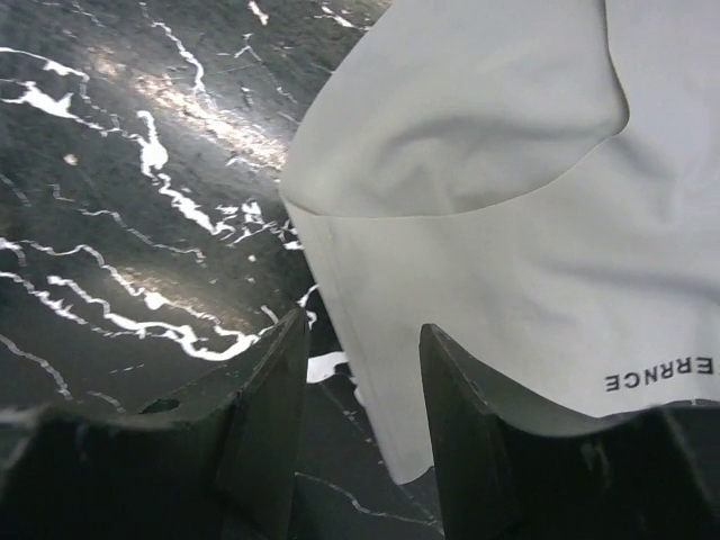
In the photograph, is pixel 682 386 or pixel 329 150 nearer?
pixel 329 150

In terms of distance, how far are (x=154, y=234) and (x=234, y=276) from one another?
3.4cm

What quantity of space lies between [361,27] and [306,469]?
0.184 m

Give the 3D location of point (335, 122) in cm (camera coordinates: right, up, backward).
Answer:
(-1.1, 5.6, -16.2)

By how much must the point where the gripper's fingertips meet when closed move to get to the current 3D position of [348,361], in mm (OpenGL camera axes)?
(-5, -17, -37)

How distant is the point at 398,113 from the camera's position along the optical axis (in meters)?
0.162

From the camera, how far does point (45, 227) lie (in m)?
0.166

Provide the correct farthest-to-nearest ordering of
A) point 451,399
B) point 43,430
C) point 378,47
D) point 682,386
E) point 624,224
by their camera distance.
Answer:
point 682,386 → point 624,224 → point 378,47 → point 451,399 → point 43,430

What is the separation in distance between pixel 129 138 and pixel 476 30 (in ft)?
0.430

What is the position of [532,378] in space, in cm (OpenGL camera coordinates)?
(7.4, -4.6, -19.4)

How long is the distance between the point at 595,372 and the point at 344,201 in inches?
5.31

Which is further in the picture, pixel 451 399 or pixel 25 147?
pixel 25 147

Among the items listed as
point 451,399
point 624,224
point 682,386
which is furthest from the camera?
point 682,386

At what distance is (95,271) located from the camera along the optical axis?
17.2cm

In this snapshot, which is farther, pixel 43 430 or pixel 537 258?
pixel 537 258

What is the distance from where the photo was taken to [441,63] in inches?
6.22

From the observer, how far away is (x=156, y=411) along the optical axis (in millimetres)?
72

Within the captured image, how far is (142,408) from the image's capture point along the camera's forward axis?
188 mm

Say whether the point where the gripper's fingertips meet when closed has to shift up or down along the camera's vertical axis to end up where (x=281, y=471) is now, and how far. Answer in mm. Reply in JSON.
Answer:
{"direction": "down", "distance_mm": 28}

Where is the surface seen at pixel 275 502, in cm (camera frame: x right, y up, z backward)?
(-2.0, -5.1, -9.8)

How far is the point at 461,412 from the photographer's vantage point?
0.083 meters

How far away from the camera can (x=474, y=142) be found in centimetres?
16.4

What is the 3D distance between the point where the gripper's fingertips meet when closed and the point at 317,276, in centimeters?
3.7

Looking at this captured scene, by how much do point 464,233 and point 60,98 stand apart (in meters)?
0.156

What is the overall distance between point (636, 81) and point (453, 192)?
0.261 ft

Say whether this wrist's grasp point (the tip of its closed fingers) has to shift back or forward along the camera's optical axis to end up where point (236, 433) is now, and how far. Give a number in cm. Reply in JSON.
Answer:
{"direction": "back", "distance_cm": 8.1}

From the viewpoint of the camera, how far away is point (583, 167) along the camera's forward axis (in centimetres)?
17.0
